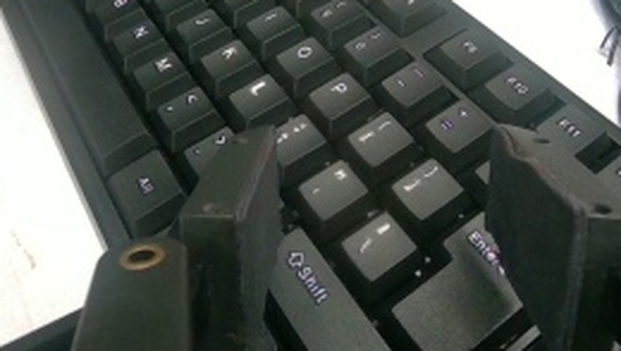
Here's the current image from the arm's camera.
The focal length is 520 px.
Q: Which one is closer up, the point at (395, 204) or the keyboard near (228, 5)?
A: the point at (395, 204)
Q: Let me check the distance from the point at (94, 294) to the keyboard near (228, 5).
A: about 12.9 centimetres
Q: The point at (94, 294): less than 20 centimetres from camera?
A: yep
Q: Guess how far the point at (340, 89) is from the lens.
A: about 14.8 centimetres
Q: For this image, determine the depth of the point at (488, 144).
A: about 13.4 centimetres
